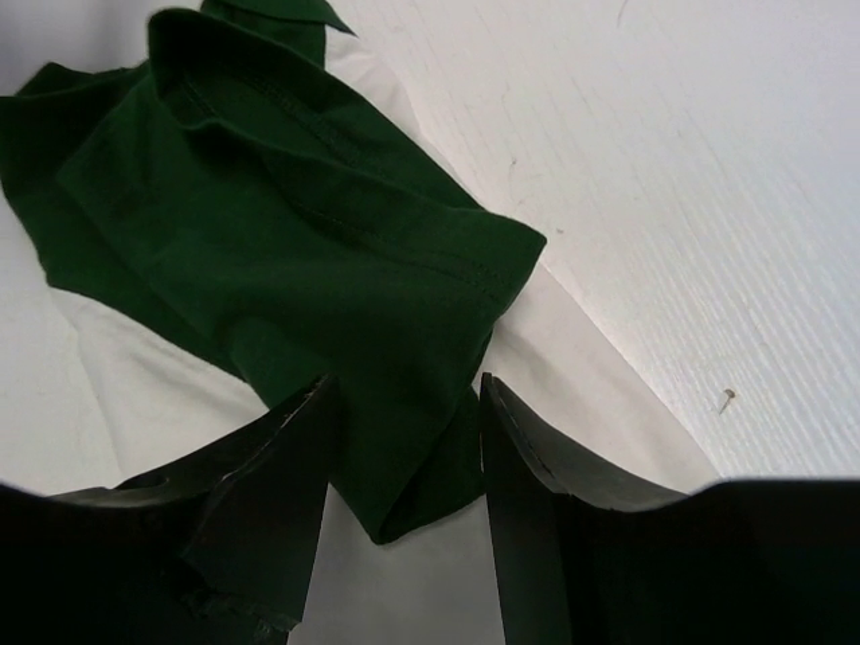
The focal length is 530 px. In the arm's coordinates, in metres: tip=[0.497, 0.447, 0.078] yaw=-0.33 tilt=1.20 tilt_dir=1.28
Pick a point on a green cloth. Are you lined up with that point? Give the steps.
Green cloth: at (217, 191)
Going straight down, the gripper lands at: (415, 399)
Error right in the image ≈ -0.079 m
Error up in the image ≈ 0.082 m
Image right, in the arm's axes = (cos(yaw), sin(yaw)) = (cos(-0.33), sin(-0.33)) = (0.946, -0.324)
Image up, in the arm's axes = (-sin(yaw), cos(yaw)) = (0.324, 0.946)
Move = error right × image right + error up × image up = -0.079 × (0.946, -0.324) + 0.082 × (0.324, 0.946) = (-0.048, 0.103) m
Target = tip + move = (0.497, 0.447) + (-0.048, 0.103) = (0.449, 0.550) m
Distance to move = √((-0.048)² + 0.103²) = 0.114 m
Lined up (within 0.02 m)? 0.114 ≥ 0.02, so no
